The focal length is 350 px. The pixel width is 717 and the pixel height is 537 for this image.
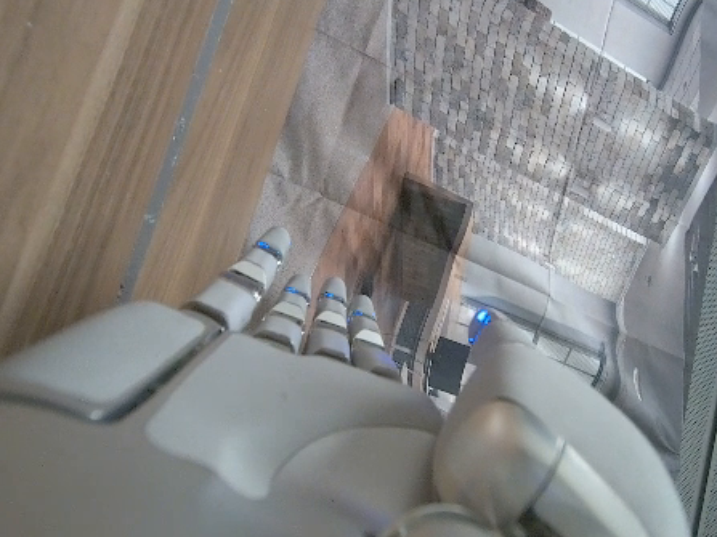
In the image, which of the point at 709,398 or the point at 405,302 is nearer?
the point at 405,302

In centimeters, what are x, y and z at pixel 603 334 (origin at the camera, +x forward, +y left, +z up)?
(57.7, -43.1, -10.7)

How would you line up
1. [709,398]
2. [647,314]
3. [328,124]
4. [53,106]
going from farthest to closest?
[709,398] > [647,314] > [328,124] > [53,106]

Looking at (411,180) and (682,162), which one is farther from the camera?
(682,162)

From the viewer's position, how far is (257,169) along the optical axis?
1.483 feet

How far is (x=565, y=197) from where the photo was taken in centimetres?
59.4

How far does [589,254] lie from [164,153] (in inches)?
25.33

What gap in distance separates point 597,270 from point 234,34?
630 millimetres

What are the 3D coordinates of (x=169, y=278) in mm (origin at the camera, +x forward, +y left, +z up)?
(306, 150, -7)

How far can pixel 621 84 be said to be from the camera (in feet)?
2.054

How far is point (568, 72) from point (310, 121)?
1.567ft

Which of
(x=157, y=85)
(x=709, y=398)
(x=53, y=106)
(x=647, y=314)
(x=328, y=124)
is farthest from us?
(x=709, y=398)

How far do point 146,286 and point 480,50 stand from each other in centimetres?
60.3

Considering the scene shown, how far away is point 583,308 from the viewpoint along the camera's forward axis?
1.890 ft

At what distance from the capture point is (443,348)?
0.548 meters

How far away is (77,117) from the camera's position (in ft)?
0.544

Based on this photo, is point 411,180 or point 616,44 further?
point 616,44

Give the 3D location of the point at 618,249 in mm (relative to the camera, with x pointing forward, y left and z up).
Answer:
(601, -477, 33)

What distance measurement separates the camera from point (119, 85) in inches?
7.24

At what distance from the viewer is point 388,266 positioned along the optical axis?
21.52 inches

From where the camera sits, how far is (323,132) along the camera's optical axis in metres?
0.543

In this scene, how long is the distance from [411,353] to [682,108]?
27.86 inches
